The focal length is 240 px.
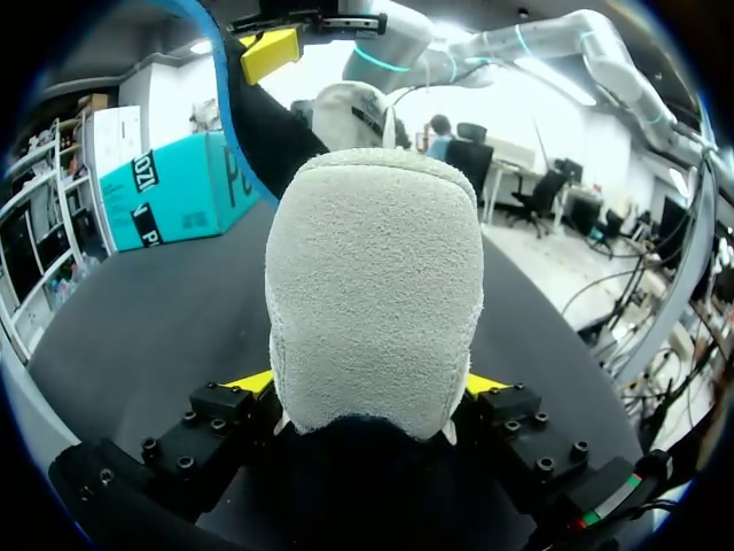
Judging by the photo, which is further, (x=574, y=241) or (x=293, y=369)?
(x=574, y=241)

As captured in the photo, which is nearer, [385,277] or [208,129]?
[385,277]

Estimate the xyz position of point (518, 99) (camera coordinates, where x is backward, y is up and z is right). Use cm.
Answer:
(-226.2, 268.1, 223.1)

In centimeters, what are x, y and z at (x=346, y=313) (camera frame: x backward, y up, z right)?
(-5.9, -0.8, -0.5)

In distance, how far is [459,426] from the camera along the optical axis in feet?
0.255

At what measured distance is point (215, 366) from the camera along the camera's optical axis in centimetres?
13.2

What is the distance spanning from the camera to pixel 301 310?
0.060 metres

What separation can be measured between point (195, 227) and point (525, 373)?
0.428m

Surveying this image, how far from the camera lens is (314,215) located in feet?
0.191

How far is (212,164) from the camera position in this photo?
0.261m

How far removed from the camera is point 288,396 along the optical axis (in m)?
0.064

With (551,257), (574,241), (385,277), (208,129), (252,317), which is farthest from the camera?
(574,241)

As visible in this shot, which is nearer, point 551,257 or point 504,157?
point 551,257

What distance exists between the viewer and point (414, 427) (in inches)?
2.50

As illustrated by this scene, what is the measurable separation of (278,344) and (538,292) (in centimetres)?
26.1

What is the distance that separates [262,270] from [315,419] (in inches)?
7.93

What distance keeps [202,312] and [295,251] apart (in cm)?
17.4

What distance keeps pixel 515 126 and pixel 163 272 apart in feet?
13.225

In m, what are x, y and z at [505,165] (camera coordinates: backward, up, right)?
(-2.443, 1.458, 1.737)

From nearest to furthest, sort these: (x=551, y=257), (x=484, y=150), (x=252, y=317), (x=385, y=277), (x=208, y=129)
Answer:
(x=385, y=277) < (x=252, y=317) < (x=484, y=150) < (x=551, y=257) < (x=208, y=129)

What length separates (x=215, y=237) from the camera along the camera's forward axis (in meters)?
0.310

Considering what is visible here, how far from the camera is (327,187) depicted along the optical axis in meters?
0.058

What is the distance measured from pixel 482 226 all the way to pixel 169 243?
2.799 meters
